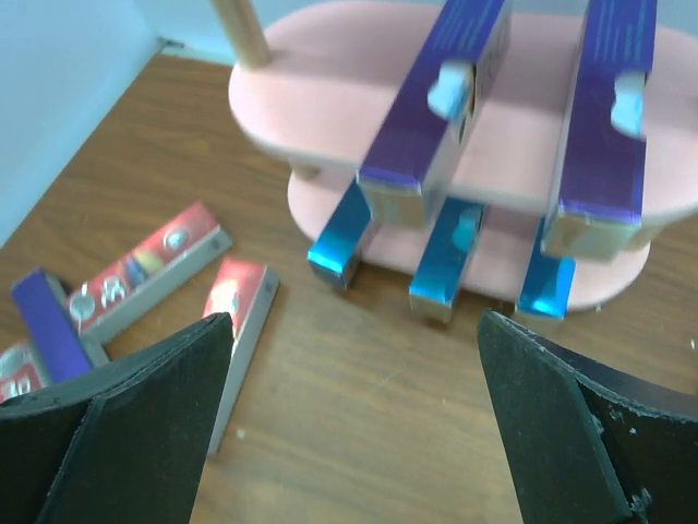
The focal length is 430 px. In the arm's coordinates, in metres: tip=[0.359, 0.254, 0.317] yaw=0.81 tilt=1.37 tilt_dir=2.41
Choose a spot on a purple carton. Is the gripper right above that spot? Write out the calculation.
Purple carton: at (594, 210)
Going straight down, the gripper lands at: (409, 432)
Error right in the picture ≈ 0.114 m
Error up in the picture ≈ 0.072 m
Picture right, in the arm's axes = (cos(yaw), sin(yaw)) = (cos(0.81), sin(0.81)) = (0.689, 0.724)
Picture up, in the arm's axes = (-sin(yaw), cos(yaw)) = (-0.724, 0.689)
Move = error right × picture right + error up × picture up = 0.114 × (0.689, 0.724) + 0.072 × (-0.724, 0.689) = (0.026, 0.132) m
Target = tip + move = (0.359, 0.254) + (0.026, 0.132) = (0.385, 0.386) m
Distance to move = √(0.026² + 0.132²) = 0.135 m
Lined up (within 0.02 m)? 0.135 ≥ 0.02, so no
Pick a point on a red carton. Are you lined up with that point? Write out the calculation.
Red carton: at (122, 294)
Going straight down, the gripper lands at: (409, 432)
Error right in the picture ≈ -0.313 m
Error up in the picture ≈ 0.148 m
Picture right, in the arm's axes = (cos(yaw), sin(yaw)) = (cos(0.81), sin(0.81)) = (0.689, 0.724)
Picture up, in the arm's axes = (-sin(yaw), cos(yaw)) = (-0.724, 0.689)
Move = error right × picture right + error up × picture up = -0.313 × (0.689, 0.724) + 0.148 × (-0.724, 0.689) = (-0.323, -0.125) m
Target = tip + move = (0.359, 0.254) + (-0.323, -0.125) = (0.036, 0.129) m
Distance to move = √((-0.323)² + (-0.125)²) = 0.346 m
Lined up (within 0.02 m)? 0.346 ≥ 0.02, so no
